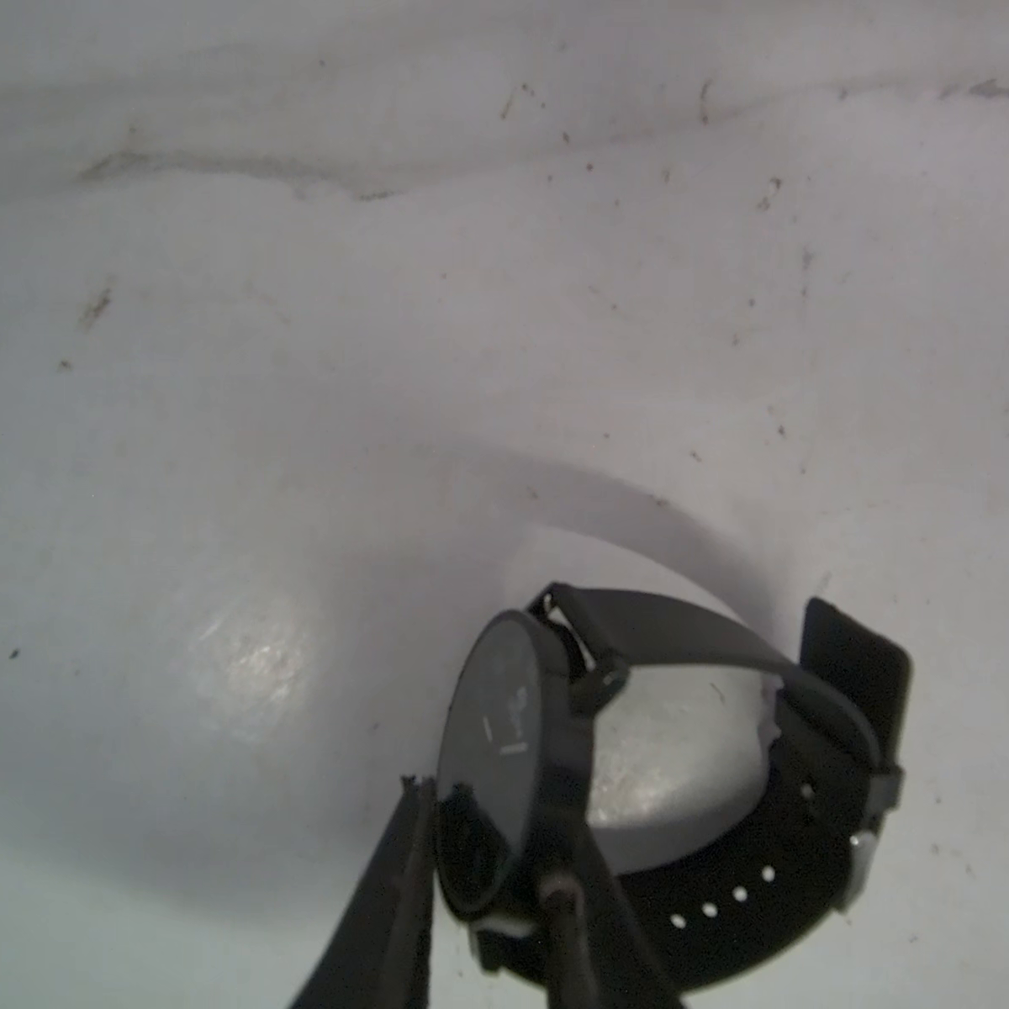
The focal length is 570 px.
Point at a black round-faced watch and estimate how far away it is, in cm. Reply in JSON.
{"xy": [615, 940], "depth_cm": 6.4}
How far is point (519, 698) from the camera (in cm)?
8.0
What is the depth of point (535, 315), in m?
0.099
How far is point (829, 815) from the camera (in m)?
0.097
